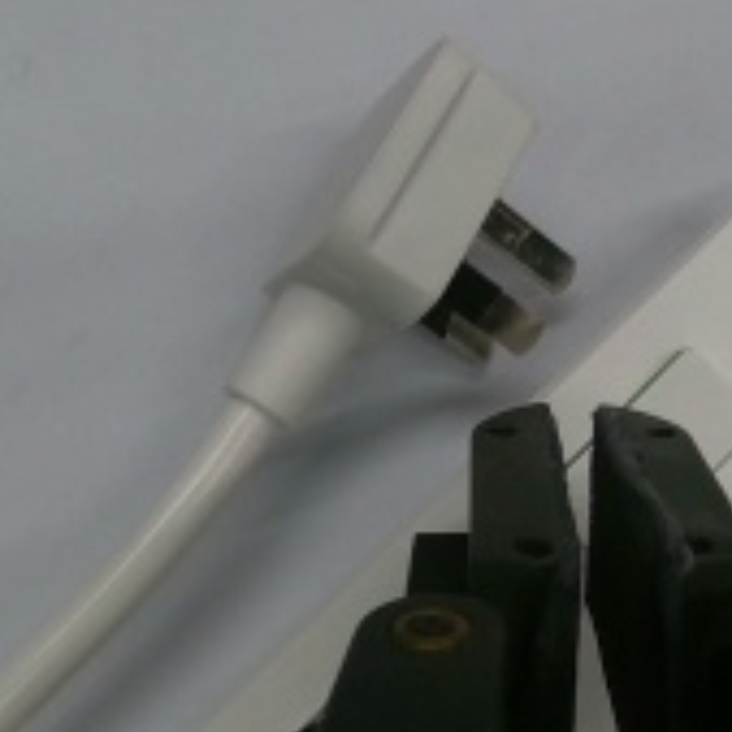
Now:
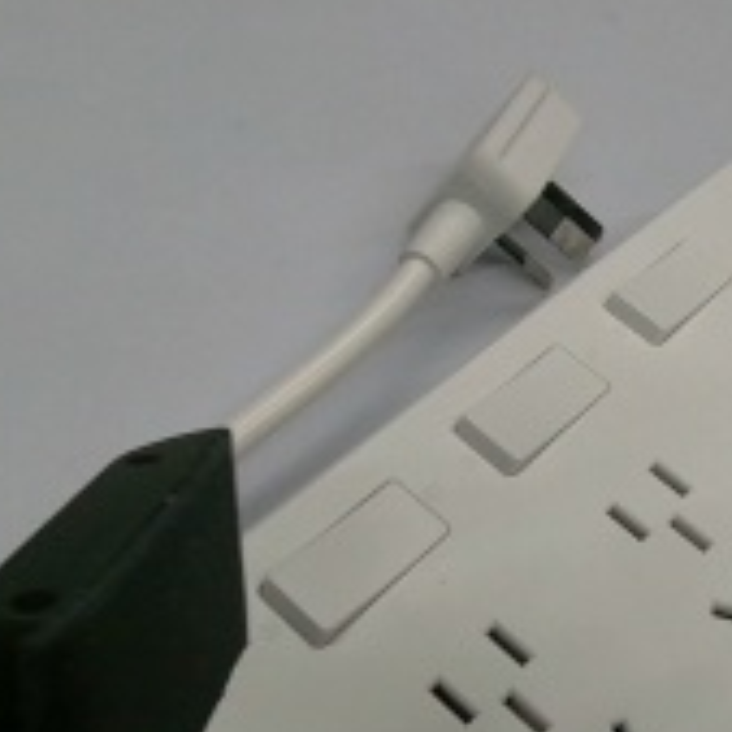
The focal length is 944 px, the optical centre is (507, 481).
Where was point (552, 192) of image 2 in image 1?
[496, 221]
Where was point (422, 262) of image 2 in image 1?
[253, 409]
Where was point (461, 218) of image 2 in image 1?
[319, 321]
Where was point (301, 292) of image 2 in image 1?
[110, 387]
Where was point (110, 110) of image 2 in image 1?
out of view
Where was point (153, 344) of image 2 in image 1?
out of view
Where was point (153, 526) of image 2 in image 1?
on the gripper
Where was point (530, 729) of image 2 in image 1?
out of view
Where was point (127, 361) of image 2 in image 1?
out of view
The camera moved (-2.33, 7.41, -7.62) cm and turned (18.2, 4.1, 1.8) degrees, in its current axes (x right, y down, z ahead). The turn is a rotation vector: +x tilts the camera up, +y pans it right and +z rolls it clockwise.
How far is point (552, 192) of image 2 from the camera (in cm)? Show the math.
Same point in image 1: (496, 221)
Lens distortion: small
Without the rotation = (496, 221) rotated by (-18.2, -4.1, -1.8) degrees = (426, 528)
Disparity in y = 528 - 192 = 336 px
Pixels from centre = 528 - 481 = 47 px
Depth = (focal length * move down - pixels from centre * move ahead) / disparity = (944 * 7.41 - 47 * (-7.62)) / 336 = (6995.04 - (-358.14)) / 336 = 7353.18 / 336 = 21.9 cm
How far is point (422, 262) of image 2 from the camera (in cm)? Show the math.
Same point in image 1: (253, 409)
Lens distortion: small
Without the rotation = (253, 409) rotated by (-18.2, -4.1, -1.8) degrees = (173, 725)
Disparity in y = 725 - 262 = 463 px
Pixels from centre = 725 - 481 = 244 px
Depth = (focal length * move down - pixels from centre * move ahead) / disparity = (944 * 7.41 - 244 * (-7.62)) / 463 = (6995.04 - (-1859.28)) / 463 = 8854.32 / 463 = 19.1 cm
